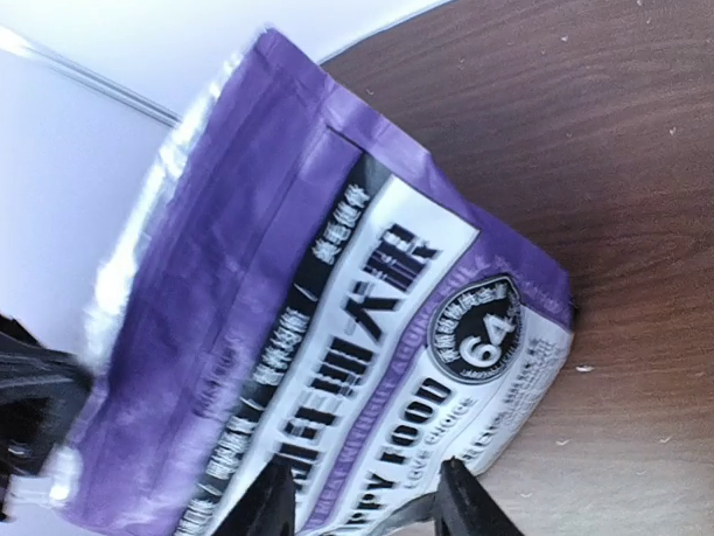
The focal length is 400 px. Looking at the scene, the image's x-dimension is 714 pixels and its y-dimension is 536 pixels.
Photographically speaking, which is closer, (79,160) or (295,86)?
(295,86)

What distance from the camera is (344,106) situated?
0.14m

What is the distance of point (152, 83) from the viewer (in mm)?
719

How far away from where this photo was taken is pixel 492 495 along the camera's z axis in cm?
29.9

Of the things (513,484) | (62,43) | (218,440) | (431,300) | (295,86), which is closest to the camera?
(295,86)

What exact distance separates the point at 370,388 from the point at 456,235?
0.262 ft

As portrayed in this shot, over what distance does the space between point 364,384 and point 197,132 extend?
12.7 centimetres

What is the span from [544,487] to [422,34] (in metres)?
0.58

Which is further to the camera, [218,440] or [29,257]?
[29,257]

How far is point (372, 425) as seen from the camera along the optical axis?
0.19 meters

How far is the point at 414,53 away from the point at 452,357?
1.543 feet

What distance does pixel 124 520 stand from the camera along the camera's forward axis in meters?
0.14

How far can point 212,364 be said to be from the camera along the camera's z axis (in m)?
0.14

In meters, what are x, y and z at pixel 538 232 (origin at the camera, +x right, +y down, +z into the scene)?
(0.168, -0.032, 0.339)

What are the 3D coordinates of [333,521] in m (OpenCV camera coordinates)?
(-0.014, 0.152, 0.204)

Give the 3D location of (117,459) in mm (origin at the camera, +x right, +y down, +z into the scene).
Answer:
(-97, 77, 127)

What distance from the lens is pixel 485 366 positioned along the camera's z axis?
20.6cm

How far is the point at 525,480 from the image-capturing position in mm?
285

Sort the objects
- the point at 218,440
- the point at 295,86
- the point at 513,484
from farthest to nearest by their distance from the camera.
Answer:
the point at 513,484, the point at 218,440, the point at 295,86

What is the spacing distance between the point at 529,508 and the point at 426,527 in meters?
0.11

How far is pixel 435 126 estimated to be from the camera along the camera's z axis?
448mm

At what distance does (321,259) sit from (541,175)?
11.50 inches
